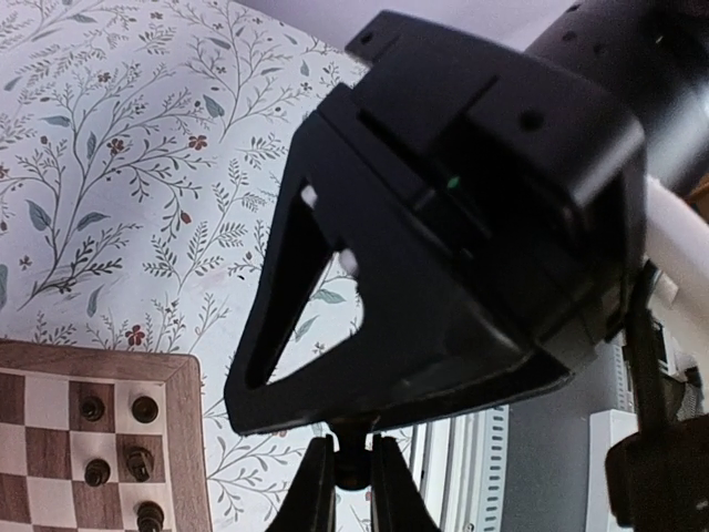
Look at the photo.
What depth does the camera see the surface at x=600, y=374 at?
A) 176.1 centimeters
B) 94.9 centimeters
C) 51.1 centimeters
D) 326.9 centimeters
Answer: C
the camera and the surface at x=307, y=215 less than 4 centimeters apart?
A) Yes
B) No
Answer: B
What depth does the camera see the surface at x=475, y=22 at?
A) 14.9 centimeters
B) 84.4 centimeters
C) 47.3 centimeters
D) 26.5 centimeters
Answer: C
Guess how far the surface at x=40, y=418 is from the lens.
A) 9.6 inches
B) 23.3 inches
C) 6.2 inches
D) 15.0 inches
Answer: C
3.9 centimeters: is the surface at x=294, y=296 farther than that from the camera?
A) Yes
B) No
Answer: A
